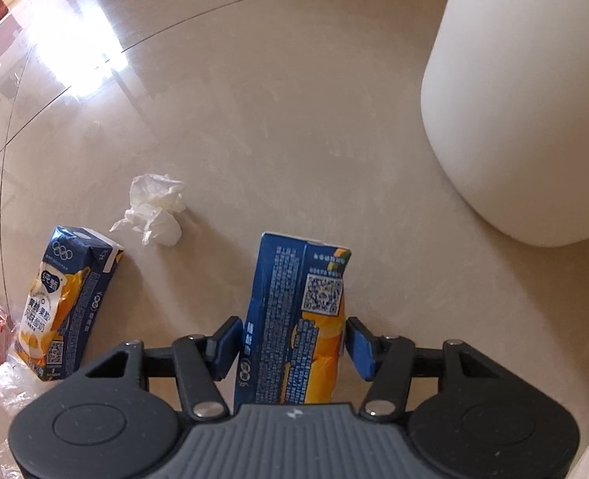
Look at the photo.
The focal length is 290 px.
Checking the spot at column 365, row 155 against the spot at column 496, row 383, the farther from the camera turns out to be the spot at column 365, row 155.
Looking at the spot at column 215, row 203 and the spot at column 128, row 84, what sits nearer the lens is the spot at column 215, row 203.
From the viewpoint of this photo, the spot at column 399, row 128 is 23 cm away.
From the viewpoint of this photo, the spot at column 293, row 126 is 23 cm away.
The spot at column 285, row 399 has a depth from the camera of 12 cm.
